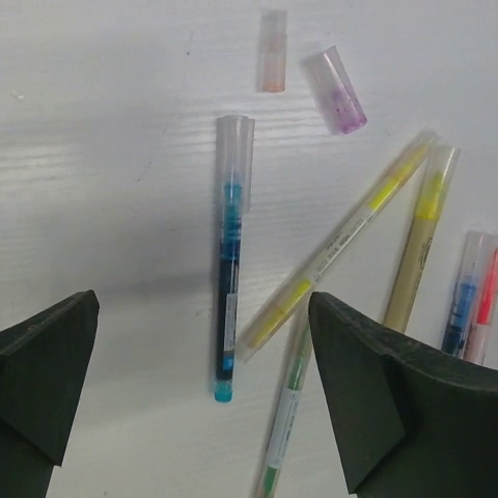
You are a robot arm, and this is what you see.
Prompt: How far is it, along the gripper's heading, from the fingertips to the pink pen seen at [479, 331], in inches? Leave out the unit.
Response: 1.4

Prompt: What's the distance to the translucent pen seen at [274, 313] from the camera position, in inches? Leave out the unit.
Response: 8.3

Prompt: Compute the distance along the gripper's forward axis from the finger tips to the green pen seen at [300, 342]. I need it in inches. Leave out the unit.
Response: 0.7

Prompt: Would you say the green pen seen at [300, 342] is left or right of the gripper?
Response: right

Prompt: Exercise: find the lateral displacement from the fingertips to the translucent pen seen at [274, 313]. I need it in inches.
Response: 1.4 to the right

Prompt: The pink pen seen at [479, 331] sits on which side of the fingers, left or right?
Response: right

